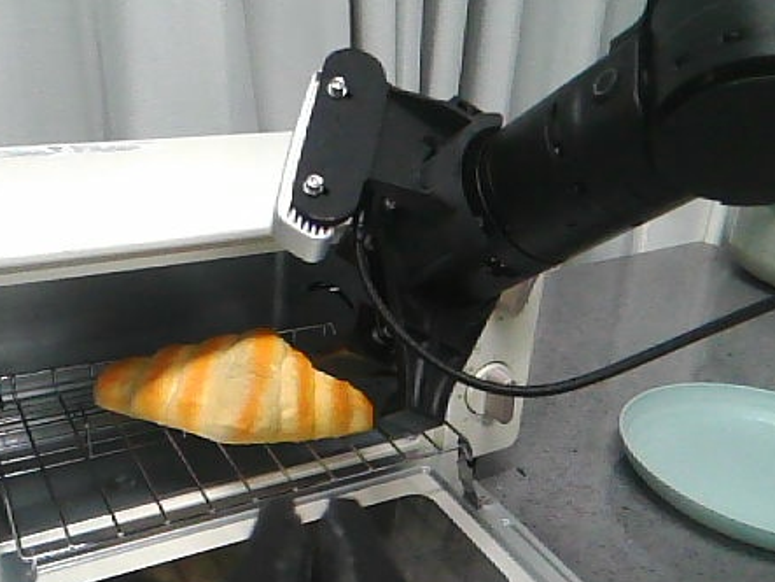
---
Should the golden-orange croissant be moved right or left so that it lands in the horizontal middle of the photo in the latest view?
right
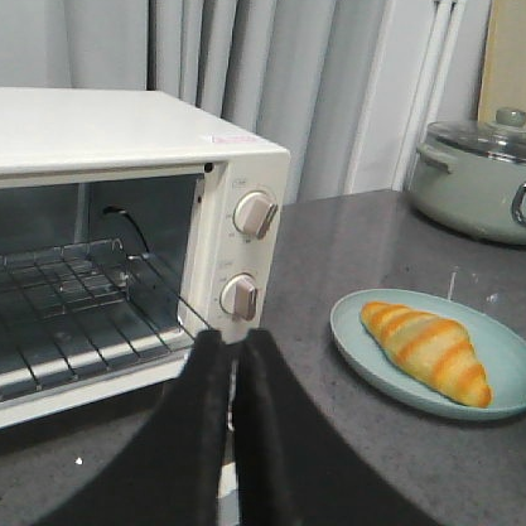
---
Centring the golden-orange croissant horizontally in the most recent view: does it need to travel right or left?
left
